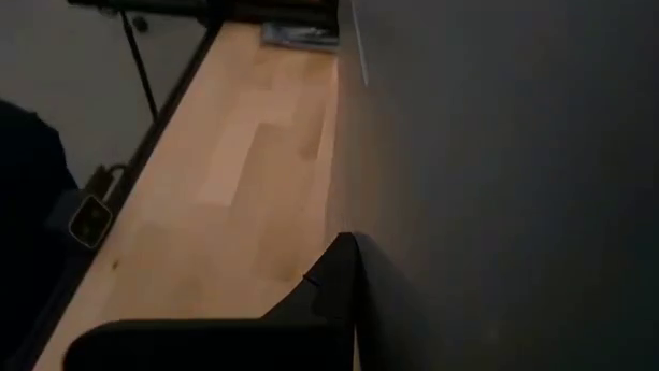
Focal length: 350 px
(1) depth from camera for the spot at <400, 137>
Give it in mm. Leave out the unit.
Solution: 93
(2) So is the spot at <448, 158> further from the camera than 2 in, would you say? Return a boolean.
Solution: True
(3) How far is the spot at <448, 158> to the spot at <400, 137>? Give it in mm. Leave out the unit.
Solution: 23
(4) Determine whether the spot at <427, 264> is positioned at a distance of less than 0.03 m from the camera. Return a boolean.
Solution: False
